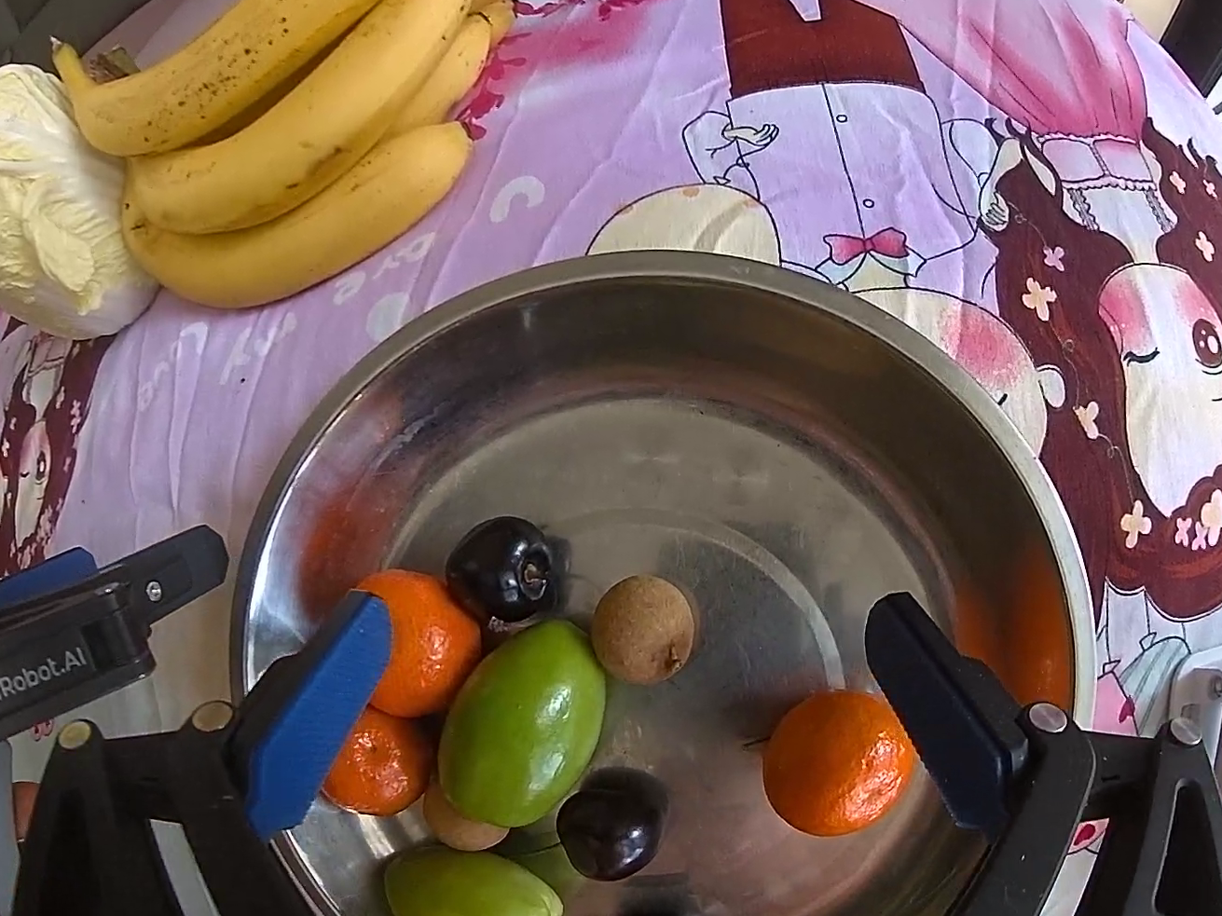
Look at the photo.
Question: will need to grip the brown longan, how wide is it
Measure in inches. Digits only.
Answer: 1.0

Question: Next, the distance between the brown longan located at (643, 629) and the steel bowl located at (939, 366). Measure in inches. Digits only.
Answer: 3.7

